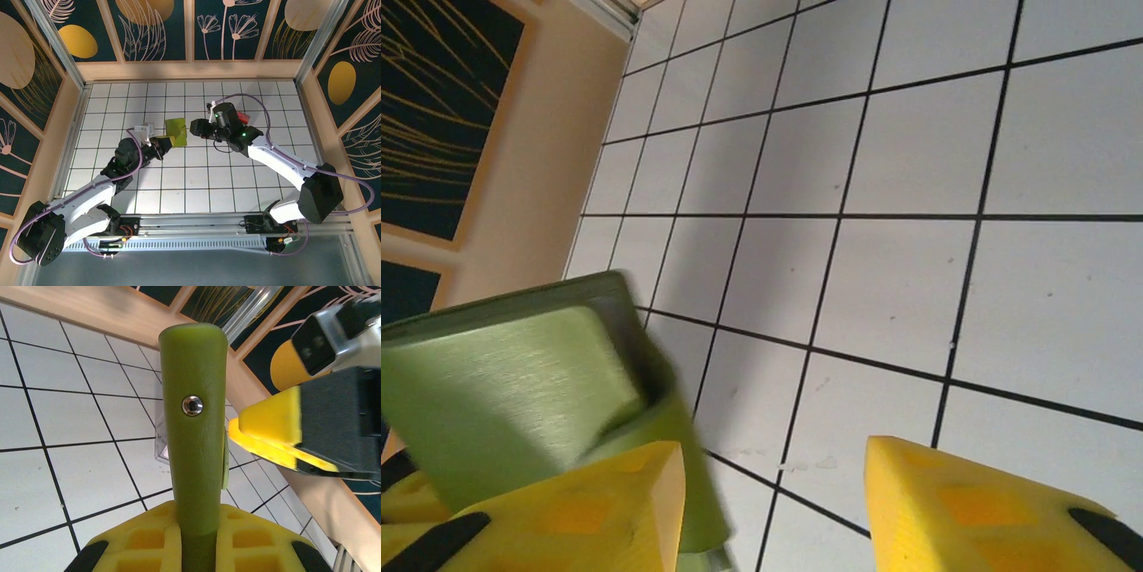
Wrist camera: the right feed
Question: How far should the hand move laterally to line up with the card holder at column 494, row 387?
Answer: 6 cm left

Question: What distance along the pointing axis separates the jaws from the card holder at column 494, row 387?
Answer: 2 cm

